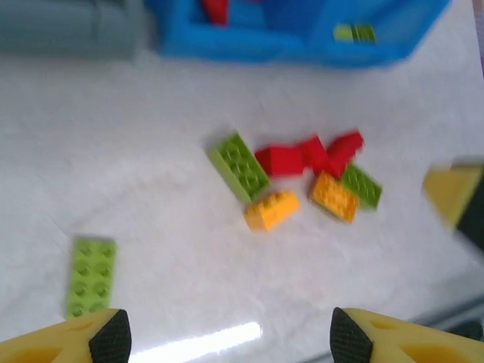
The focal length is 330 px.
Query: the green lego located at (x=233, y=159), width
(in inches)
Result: 1.4 inches
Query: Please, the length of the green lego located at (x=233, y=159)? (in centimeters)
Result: 6.4 centimeters
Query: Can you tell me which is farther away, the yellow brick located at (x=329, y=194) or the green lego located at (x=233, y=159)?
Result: the yellow brick
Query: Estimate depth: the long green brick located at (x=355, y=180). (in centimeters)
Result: 38.5 centimeters
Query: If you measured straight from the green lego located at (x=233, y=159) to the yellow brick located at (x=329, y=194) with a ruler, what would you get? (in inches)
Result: 4.9 inches
